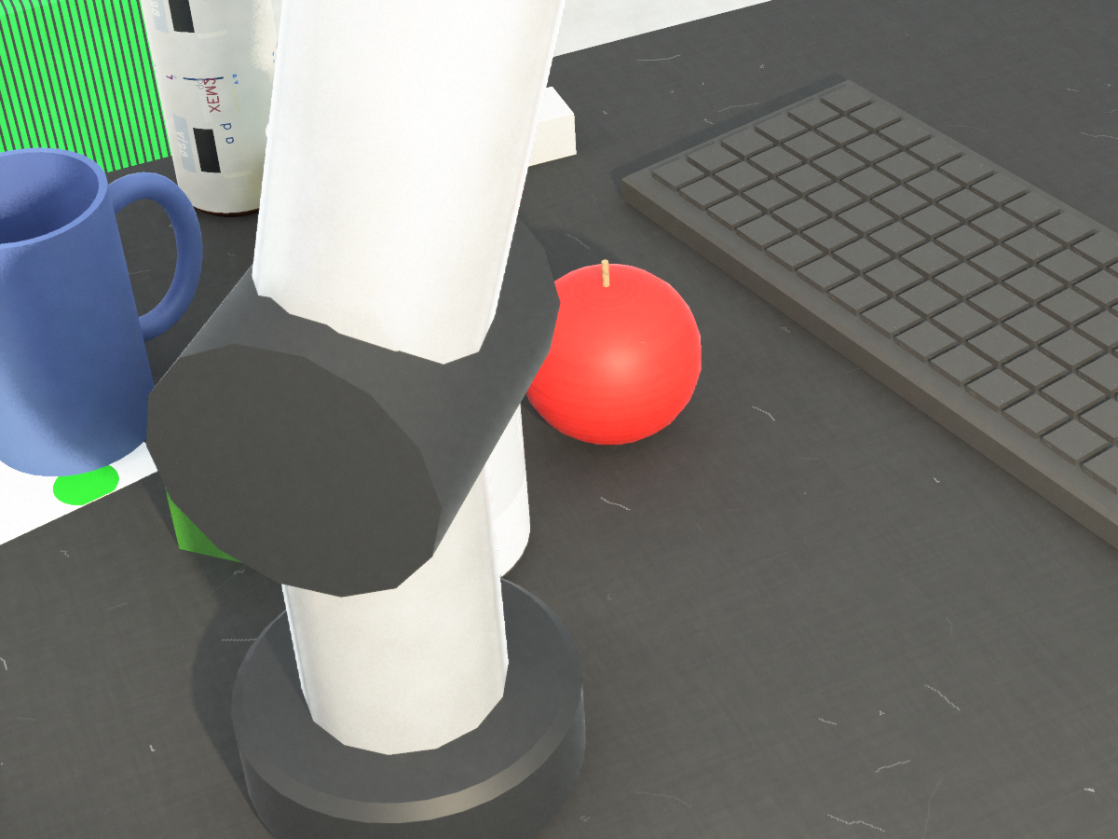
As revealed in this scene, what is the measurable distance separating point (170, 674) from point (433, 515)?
20.5cm

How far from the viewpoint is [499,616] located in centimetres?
59.5

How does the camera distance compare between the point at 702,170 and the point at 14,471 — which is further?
the point at 702,170

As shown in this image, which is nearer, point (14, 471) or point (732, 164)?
point (14, 471)

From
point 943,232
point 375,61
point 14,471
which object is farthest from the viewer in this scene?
point 943,232

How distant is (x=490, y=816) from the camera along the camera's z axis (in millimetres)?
584

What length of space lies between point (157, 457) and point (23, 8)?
185.5 centimetres

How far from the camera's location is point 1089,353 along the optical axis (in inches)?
29.43

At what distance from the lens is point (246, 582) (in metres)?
0.701

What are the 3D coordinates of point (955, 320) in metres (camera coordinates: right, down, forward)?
(0.151, -0.038, 0.768)

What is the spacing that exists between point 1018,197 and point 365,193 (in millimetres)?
445

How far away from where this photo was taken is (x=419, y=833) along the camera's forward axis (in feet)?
1.899

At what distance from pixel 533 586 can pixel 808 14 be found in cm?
42.0

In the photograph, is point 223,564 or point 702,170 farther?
point 702,170

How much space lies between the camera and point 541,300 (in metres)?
0.548

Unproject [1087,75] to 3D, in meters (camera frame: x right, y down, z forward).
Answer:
(0.246, -0.160, 0.936)

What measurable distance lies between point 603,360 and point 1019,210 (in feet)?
0.718

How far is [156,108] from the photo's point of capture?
2.382m

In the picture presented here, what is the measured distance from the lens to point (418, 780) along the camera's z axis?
0.582 metres

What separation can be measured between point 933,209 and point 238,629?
338 mm

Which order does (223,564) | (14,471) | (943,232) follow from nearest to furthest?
(223,564)
(14,471)
(943,232)

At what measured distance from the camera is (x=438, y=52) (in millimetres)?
432

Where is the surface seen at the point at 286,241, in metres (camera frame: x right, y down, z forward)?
(-0.065, -0.043, 0.483)
